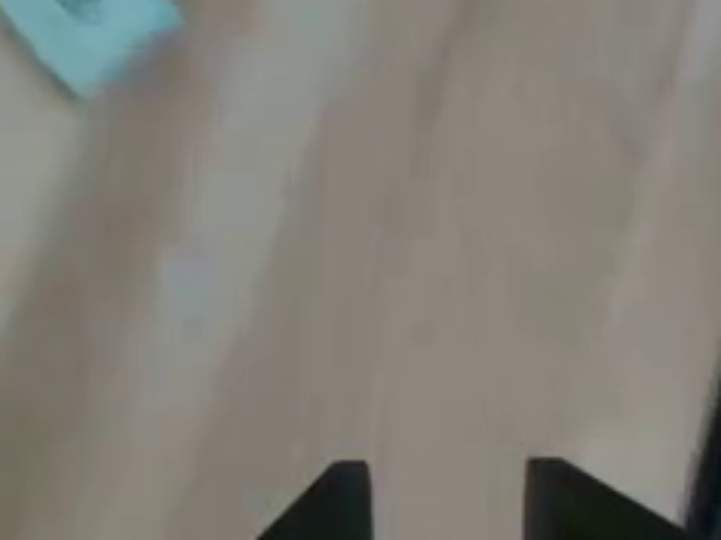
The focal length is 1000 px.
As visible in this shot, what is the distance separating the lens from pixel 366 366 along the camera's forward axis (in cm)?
22.1

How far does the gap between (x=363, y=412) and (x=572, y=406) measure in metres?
0.059

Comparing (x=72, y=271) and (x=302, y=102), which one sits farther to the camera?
(x=302, y=102)

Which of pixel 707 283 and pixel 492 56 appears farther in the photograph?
pixel 707 283

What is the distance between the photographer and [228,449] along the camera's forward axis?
20.5 centimetres

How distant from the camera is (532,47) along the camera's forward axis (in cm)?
24.9

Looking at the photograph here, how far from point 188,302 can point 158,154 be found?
1.20 inches

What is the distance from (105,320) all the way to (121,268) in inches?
0.43

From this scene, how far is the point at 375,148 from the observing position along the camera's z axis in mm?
226

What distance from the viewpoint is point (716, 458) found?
10.61 inches

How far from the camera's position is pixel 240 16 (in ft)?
0.698

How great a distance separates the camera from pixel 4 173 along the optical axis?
0.188 metres

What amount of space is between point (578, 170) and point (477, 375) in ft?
0.197

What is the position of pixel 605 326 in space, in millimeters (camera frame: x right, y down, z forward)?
(63, 15, 254)

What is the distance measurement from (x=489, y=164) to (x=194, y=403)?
92mm

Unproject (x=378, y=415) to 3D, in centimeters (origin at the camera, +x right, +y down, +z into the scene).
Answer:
(0.4, 3.3, 22.2)

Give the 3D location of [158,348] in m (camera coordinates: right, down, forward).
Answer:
(-0.041, 0.016, 0.199)

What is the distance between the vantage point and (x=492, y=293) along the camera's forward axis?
23.8cm

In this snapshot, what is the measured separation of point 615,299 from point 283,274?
0.093m

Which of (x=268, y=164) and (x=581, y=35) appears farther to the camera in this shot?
(x=581, y=35)

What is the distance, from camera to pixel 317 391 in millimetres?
215

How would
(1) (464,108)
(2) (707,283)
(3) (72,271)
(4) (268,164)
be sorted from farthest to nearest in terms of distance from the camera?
(2) (707,283), (1) (464,108), (4) (268,164), (3) (72,271)

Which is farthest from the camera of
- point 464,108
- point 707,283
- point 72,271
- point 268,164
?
point 707,283
